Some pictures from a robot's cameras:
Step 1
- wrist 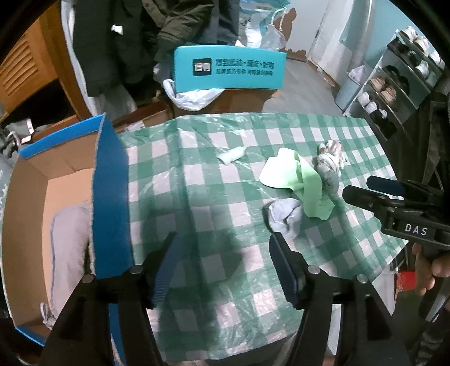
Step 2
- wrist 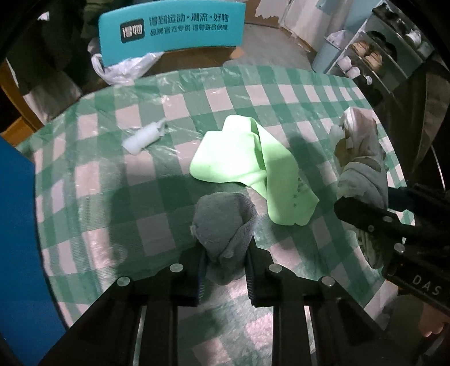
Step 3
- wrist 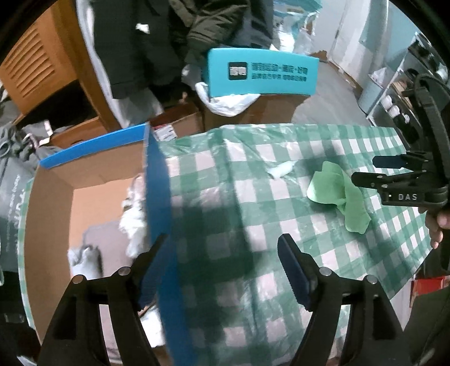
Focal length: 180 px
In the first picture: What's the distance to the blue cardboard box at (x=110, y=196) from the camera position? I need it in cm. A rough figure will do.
Around 18 centimeters.
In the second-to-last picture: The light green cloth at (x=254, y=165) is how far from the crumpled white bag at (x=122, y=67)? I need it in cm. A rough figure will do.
Around 35 centimeters.
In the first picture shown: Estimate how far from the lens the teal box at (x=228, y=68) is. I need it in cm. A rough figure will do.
Around 42 centimeters.
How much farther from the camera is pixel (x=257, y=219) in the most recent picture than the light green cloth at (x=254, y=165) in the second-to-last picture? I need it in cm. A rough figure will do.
4 centimeters.
